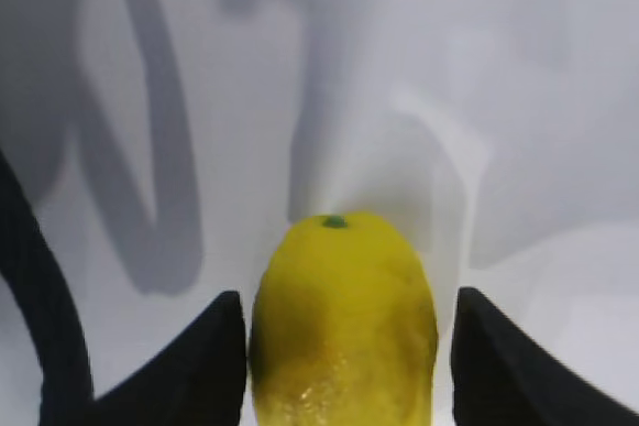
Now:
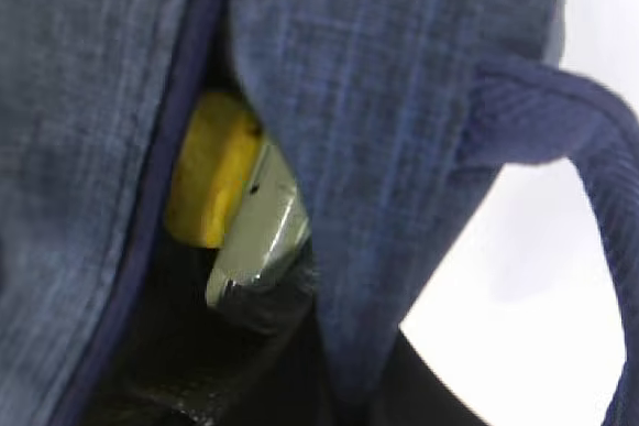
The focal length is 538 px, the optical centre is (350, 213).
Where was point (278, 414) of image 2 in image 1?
on the gripper
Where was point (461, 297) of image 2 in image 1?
out of view
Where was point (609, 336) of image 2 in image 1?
out of view
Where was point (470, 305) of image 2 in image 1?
out of view
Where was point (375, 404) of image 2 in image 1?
on the gripper
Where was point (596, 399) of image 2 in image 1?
out of view
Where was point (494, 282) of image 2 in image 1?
out of view
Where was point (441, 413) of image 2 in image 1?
on the gripper
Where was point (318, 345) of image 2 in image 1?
on the gripper
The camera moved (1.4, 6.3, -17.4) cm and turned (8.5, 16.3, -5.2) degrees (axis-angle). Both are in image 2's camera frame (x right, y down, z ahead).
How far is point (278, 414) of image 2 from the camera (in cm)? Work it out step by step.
Match in image 1: it moves with the camera, so can't triangulate
Depth by eye ~ 7.4 cm
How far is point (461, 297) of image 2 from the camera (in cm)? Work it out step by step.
Match in image 1: out of view, so can't triangulate
Depth by eye ~ 31.7 cm
